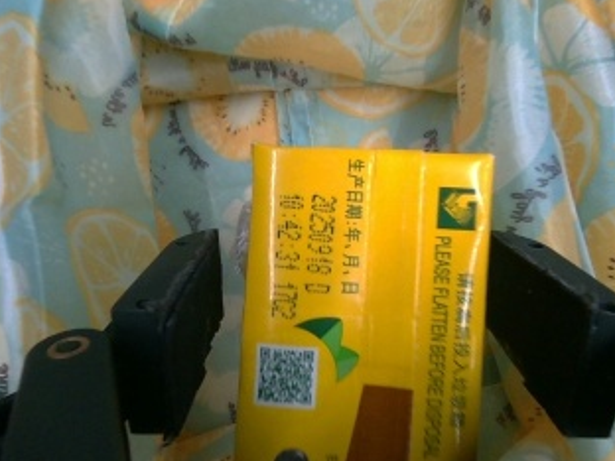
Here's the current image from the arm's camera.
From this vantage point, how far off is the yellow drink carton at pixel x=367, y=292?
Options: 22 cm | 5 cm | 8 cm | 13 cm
8 cm
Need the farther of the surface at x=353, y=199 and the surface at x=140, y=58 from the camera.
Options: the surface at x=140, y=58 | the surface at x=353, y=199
the surface at x=140, y=58
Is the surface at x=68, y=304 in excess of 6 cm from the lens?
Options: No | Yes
Yes
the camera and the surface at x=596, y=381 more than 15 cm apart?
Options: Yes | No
No
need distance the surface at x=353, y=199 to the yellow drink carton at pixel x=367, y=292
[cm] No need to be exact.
2 cm
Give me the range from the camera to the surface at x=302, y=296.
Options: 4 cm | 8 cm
8 cm
